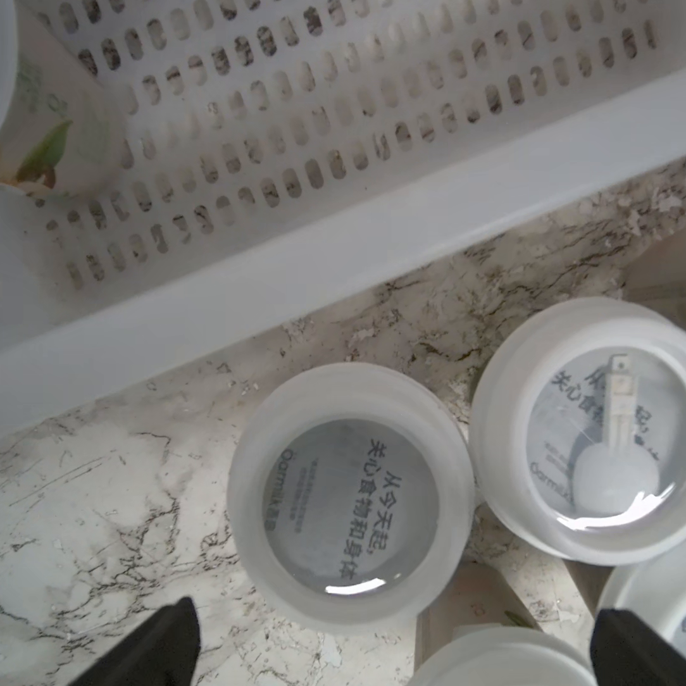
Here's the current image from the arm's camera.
### What's the minimum gripper opening that fits around the white-lidded cup? (in m) No need to be exact. Digits only.
0.06

### distance from camera to the white-lidded cup? (in m) No need to be exact. Digits only.
0.11

